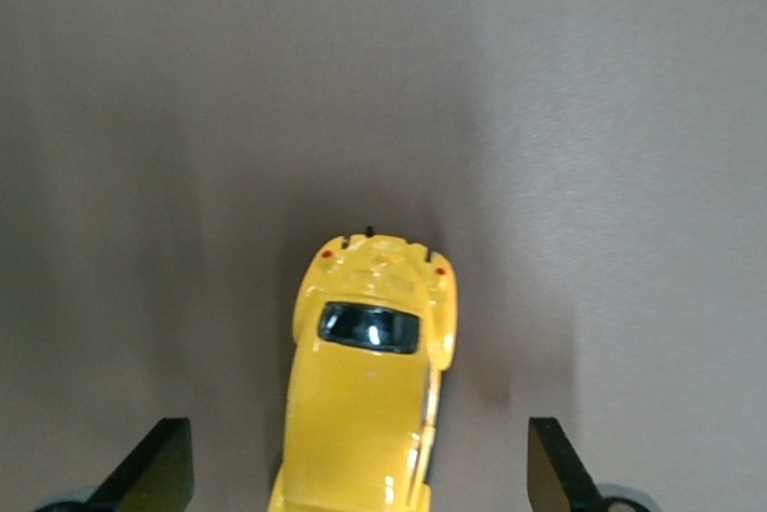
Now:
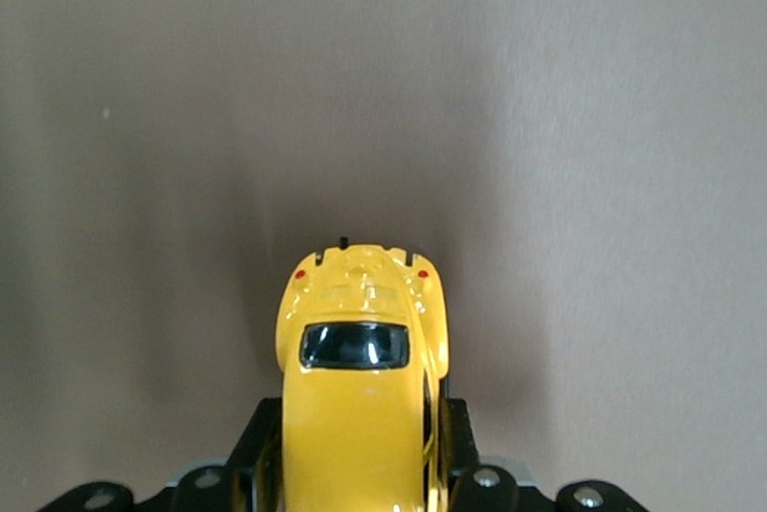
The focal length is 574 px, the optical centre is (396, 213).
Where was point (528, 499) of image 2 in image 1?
on the gripper
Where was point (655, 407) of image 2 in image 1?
[586, 271]
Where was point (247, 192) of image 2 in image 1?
[205, 58]
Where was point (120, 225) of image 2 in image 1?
[84, 89]
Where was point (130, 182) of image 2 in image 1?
[95, 47]
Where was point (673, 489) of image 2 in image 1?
[602, 350]
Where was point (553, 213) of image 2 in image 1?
[493, 81]
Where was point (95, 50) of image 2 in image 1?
out of view
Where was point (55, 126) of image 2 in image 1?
out of view
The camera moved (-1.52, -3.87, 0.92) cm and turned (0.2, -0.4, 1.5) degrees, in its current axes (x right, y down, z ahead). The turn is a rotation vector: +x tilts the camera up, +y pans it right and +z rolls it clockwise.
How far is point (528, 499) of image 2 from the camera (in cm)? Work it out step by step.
Same point in image 1: it moves with the camera, so can't triangulate
Depth ≈ 11.6 cm
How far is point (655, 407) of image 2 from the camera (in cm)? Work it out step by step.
Same point in image 1: (586, 271)
Lens distortion: small
Without the rotation = (586, 271) rotated by (-0.2, 0.4, -1.5) degrees = (592, 268)
Shift in y = 268 - 407 = -139 px
Pixels from centre = 268 - 213 = 55 px
Depth = (focal length · move down - pixels from centre · move ahead) / shift = (574 · (-3.87) - 55 · 0.92) / (-139) = (-2221.38 - 50.6) / (-139) = -2271.98 / (-139) = 16.3 cm
